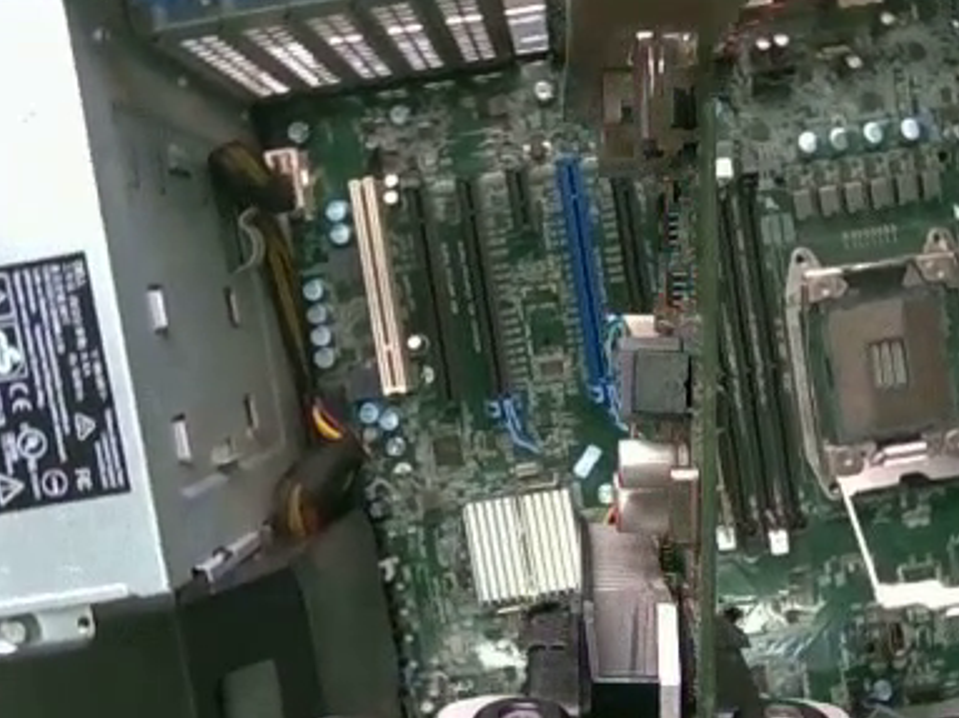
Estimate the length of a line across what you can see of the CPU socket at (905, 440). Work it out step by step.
Real span ≈ 13.6 cm
Edges: (864, 265), (946, 610)
Apparent span = √((946 − 864)² + (610 − 265)²) = 355 px
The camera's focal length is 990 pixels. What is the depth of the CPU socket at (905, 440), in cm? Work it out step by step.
Distance = focal length × real span / apparent span = 990 × 13.6 / 355 = 37.9 cm
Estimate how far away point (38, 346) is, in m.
0.257
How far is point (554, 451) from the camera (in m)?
0.402
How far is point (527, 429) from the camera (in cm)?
40.1
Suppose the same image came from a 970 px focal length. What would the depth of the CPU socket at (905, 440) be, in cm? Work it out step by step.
Distance = focal length × real span / apparent span = 970 × 13.6 / 355 = 37.2 cm
